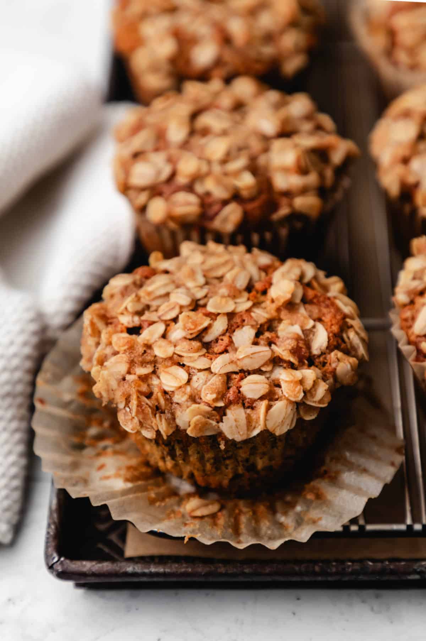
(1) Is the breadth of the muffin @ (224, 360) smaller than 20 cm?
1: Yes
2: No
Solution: 1
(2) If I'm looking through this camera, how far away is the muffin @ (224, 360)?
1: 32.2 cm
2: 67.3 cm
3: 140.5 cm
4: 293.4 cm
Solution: 1
